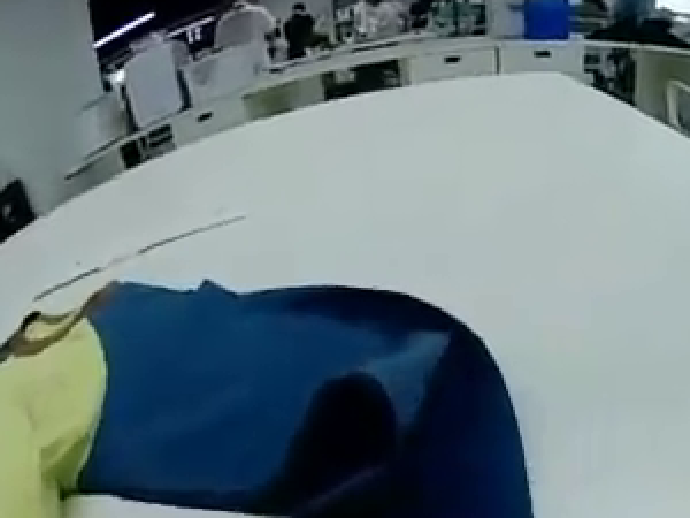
<question>What distance is the blue sleeve @ (357, 466) from the camera at? Roughly is fine. Answer in a sentence.</question>
<answer>That's 5 inches.</answer>
<question>Estimate the true distance between the surface at (97, 406) and the blue sleeve @ (357, 466). Roughly is fine. Tell me briefly.</question>
<answer>7 inches or so.</answer>
<question>ok so the surface at (118, 217) and the surface at (334, 371), which one is further away from the camera in this shot
Answer in a sentence.</question>
<answer>The more distant is the surface at (118, 217).</answer>
<question>Is the surface at (97, 406) nearer the camera than the surface at (350, 42) is? Yes or no?</question>
<answer>Yes.</answer>
<question>How far is the surface at (247, 252) from where the picture was taken? Roughly is fine. Answer in a sentence.</question>
<answer>Its depth is about 14 inches.</answer>
<question>How far away from the viewer does the surface at (159, 325) sit? Roughly is fine. Tell me briefly.</question>
<answer>Depth: 12 inches.</answer>
